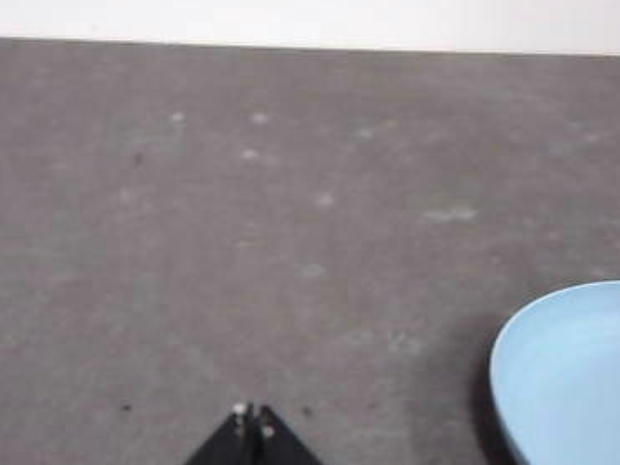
**Question:** Determine whether the point at [368, 385] is located at a distance greater than 500 millimeters from the camera. Yes or no?
**Answer:** No.

**Question:** camera to the point at [587, 259] distance pls
No need to be exact.
**Answer:** Roughly 445 millimeters.

**Question:** Depth reading at the point at [158, 208]? No need to be exact.
**Answer:** Roughly 442 millimeters.

**Question:** Depth of the point at [286, 158] from the viewer? No need to be exact.
**Answer:** Roughly 527 millimeters.

